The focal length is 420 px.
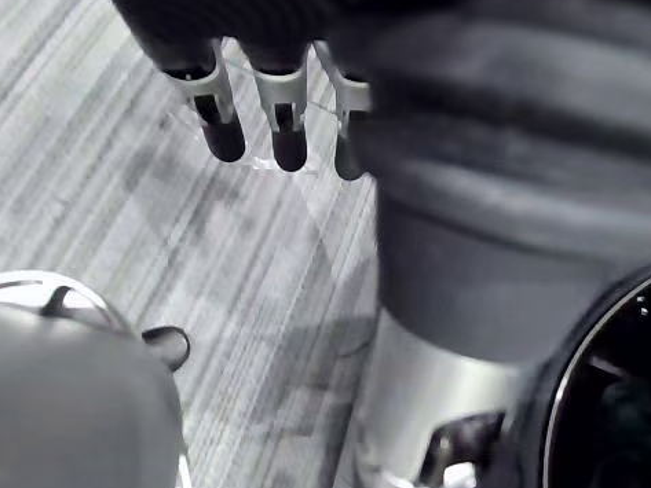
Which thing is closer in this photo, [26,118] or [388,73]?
[388,73]

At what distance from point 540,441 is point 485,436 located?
0.190 m

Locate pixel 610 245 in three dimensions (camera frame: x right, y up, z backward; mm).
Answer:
(54, 0, -78)

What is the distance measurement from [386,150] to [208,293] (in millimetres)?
532

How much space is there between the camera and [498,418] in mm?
130

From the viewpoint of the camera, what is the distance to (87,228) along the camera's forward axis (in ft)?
1.806

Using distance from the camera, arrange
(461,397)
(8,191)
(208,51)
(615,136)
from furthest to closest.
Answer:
1. (8,191)
2. (461,397)
3. (208,51)
4. (615,136)

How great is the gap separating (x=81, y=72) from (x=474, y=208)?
2.256ft

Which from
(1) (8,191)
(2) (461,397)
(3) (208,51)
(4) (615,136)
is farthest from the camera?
(1) (8,191)

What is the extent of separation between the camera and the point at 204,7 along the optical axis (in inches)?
2.56

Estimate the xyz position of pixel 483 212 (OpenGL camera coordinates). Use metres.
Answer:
(0.028, 0.006, -0.072)

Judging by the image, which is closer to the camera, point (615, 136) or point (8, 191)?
point (615, 136)

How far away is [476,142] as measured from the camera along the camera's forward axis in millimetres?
62

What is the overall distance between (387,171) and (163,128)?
1.991 ft

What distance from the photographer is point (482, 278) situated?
98mm

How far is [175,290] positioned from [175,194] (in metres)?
0.135

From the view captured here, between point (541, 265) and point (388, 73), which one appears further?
point (541, 265)

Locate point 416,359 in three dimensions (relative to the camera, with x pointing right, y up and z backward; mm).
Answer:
(26, -33, -121)

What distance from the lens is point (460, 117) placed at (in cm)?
5.9

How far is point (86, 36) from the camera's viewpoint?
61.4 cm

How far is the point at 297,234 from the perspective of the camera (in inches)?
24.40

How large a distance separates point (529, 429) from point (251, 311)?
0.380 meters

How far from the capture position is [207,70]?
101mm
